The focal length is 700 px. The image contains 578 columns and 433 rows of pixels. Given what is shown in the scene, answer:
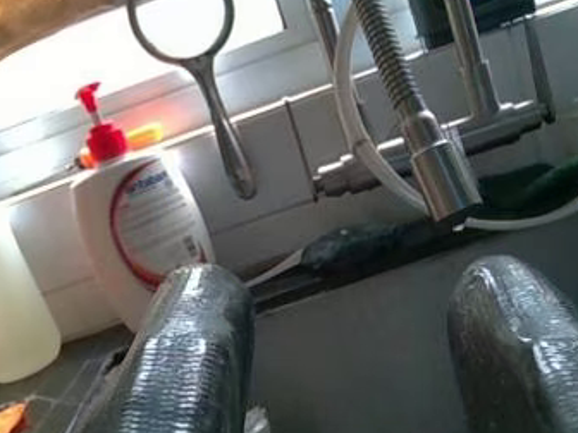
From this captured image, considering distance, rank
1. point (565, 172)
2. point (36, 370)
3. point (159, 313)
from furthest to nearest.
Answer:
point (36, 370), point (565, 172), point (159, 313)

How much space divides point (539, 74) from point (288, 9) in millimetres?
230

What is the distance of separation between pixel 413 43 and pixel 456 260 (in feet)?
0.578

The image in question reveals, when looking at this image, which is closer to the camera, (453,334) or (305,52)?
(453,334)

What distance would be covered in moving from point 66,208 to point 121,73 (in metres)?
0.139

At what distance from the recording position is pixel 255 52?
0.625 metres

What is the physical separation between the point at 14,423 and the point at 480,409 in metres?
0.424

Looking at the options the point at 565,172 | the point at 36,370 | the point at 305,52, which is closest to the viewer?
the point at 565,172

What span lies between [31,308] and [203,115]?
0.698 ft

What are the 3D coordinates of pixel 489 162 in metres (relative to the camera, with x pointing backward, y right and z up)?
(-0.537, 0.156, 0.042)

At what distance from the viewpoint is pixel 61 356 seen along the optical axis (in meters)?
0.554

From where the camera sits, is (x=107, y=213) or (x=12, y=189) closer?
(x=107, y=213)

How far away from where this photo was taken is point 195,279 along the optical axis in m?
0.094

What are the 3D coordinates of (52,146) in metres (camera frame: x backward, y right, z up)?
(-0.631, -0.213, 0.062)

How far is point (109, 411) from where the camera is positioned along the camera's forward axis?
0.063 m

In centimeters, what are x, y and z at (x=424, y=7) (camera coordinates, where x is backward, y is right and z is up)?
(-54.0, 10.4, 16.0)

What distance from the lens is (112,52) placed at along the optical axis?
623 mm

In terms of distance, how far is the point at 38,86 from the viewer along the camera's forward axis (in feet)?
2.070

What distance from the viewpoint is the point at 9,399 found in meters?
0.501

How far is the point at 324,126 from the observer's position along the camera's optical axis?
0.542m

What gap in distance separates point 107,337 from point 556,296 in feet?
1.692

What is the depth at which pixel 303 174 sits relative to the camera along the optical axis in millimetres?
560

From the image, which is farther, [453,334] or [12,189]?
[12,189]
